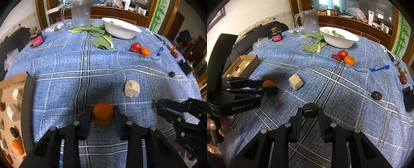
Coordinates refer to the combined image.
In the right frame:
### Let me know whether the dark plum seen at x=310, y=110 exceeds 5 cm in width.
No.

### Between the worktop seen at x=343, y=82 and the dark plum seen at x=310, y=110, what's closest to the camera?
The dark plum.

